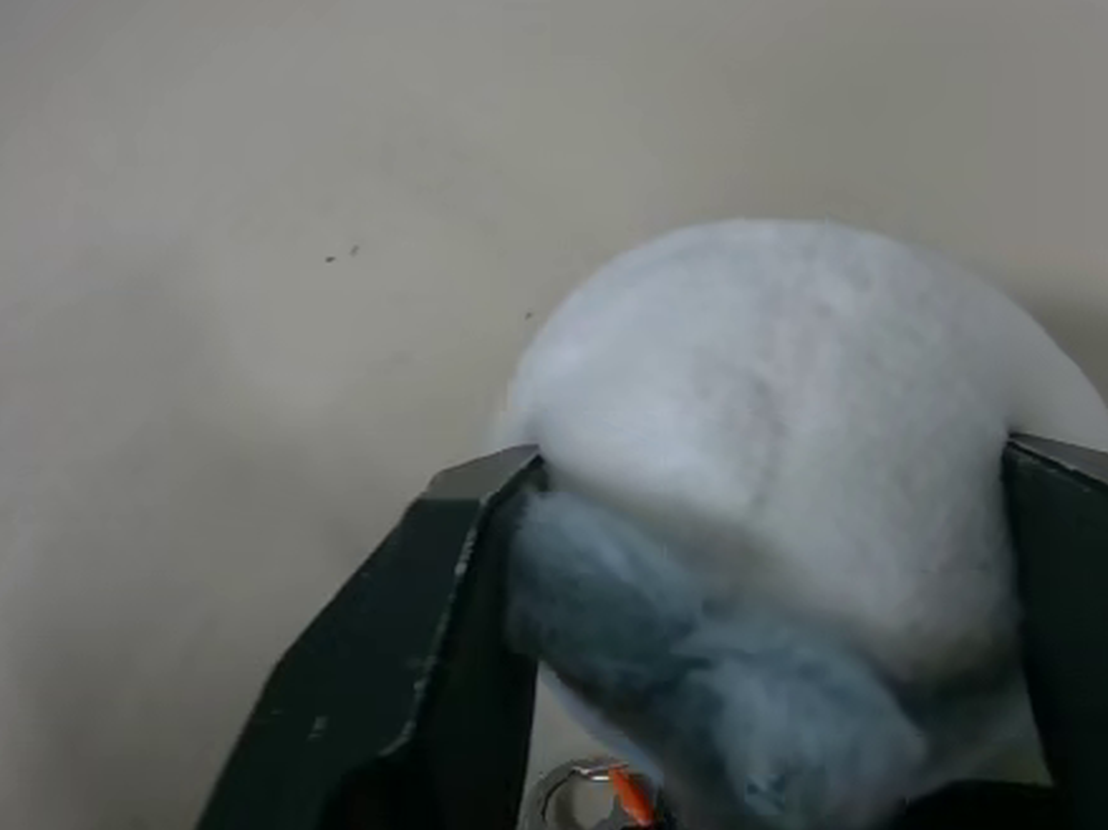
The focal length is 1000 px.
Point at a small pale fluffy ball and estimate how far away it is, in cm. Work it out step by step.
Position in the image: (778, 399)
Endpoints: (581, 287), (1003, 718)
Size in the image = sqrt((1003 - 581)^2 + (718 - 287)^2) = 603 px
Physical size: about 5.7 cm
Distance from the camera = focal length * physical size / size in the image = 1000 * 5.7 / 603 = 9.5 cm
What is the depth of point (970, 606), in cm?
8.4
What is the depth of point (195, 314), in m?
0.230
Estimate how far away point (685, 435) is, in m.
0.086
